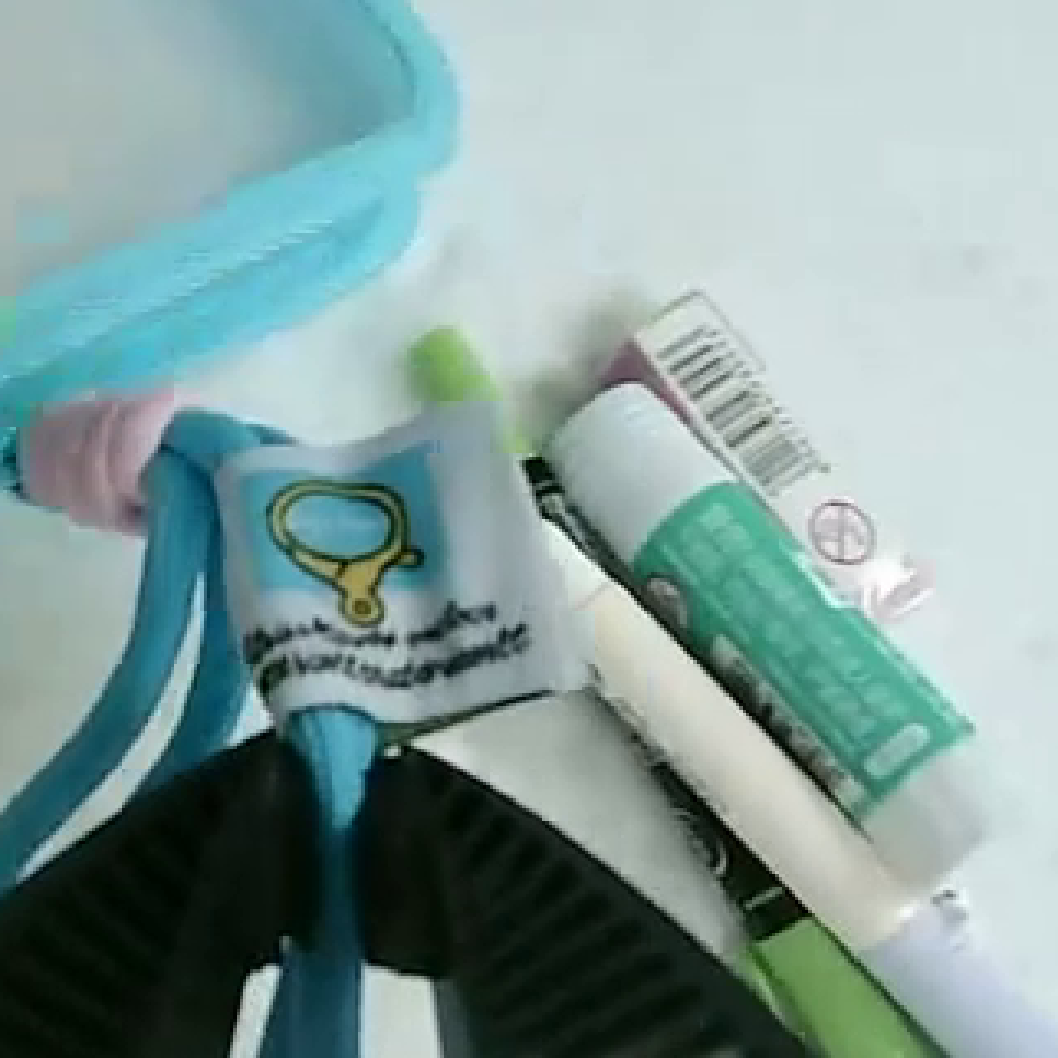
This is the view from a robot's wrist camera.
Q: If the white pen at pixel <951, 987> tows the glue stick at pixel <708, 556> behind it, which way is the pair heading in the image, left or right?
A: right
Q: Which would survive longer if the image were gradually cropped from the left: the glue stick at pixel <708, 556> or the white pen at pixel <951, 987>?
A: the white pen
